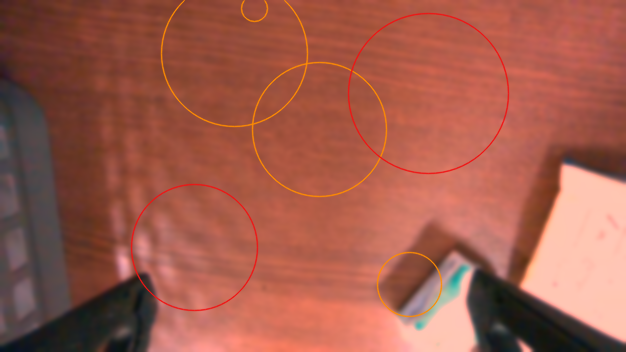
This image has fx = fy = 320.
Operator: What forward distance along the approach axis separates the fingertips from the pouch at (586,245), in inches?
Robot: 5 inches
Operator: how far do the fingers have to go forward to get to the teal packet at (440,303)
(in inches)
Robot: 4 inches
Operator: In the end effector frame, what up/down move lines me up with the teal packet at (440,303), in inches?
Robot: Down by 5 inches
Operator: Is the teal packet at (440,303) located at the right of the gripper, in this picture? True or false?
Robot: True
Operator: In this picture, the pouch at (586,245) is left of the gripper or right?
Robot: Right
